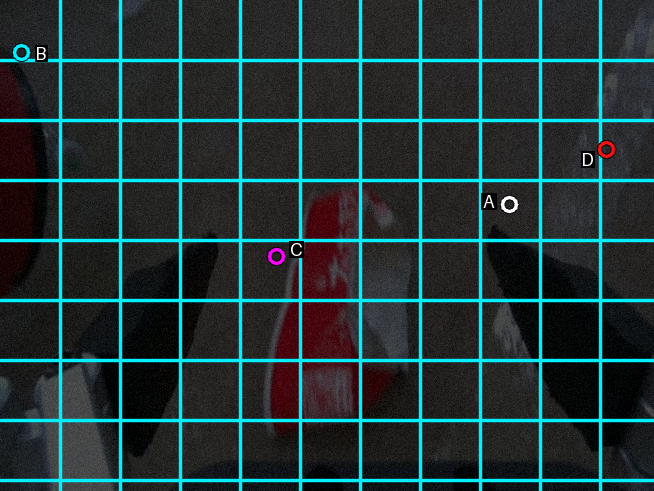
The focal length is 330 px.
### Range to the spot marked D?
28.5cm

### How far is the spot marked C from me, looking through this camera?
32.1cm

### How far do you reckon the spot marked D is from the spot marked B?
120.5cm

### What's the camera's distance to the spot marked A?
28.3cm

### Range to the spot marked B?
84.6cm

